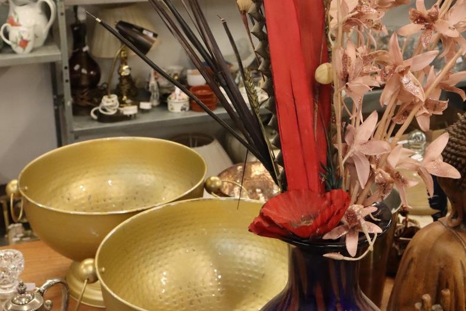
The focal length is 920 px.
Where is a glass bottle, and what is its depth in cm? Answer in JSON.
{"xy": [82, 68], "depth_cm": 319.7}
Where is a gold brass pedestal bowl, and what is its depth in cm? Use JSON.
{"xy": [191, 298], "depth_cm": 148.5}
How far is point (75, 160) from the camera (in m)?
1.789
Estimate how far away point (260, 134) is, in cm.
119.2
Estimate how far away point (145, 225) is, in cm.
152.1
